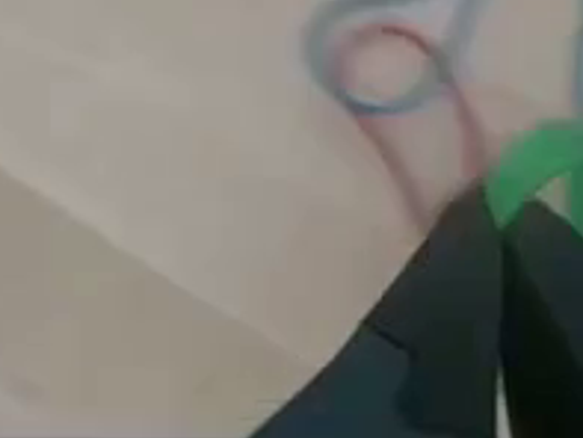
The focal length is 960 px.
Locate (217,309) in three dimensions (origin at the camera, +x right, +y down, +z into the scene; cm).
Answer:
(-1.9, 2.3, 26.5)

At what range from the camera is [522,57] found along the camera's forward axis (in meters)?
0.25

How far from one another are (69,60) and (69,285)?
2.44 inches

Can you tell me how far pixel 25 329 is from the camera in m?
0.27

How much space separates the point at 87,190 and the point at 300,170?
0.193 feet

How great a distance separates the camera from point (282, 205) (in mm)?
263

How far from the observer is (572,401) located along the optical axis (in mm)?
71

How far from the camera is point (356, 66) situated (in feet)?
0.85

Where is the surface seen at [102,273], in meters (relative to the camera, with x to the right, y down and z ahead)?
(-0.050, 0.014, 0.270)

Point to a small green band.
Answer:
(551, 173)

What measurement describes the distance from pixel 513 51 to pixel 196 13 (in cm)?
8.8

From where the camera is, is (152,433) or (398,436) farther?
(152,433)

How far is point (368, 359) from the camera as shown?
0.230 ft

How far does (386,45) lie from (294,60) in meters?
0.03

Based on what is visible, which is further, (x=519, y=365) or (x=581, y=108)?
(x=581, y=108)

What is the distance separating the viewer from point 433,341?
72mm

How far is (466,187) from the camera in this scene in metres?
0.26
